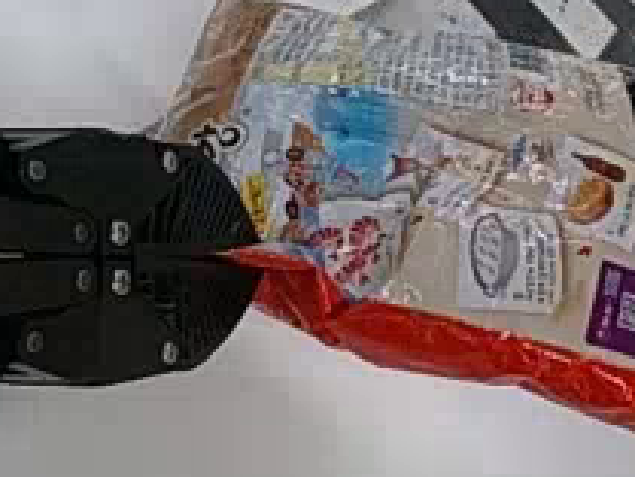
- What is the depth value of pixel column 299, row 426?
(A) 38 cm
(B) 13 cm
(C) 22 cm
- A
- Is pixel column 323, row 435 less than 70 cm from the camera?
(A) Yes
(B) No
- A
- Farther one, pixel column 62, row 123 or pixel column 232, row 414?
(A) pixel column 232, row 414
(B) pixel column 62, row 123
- A
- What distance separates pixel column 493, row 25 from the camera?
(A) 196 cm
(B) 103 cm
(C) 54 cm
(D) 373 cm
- A
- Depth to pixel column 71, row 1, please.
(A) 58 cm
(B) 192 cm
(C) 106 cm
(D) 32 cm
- D
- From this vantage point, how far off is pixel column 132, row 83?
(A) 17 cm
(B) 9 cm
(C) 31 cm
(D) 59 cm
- C
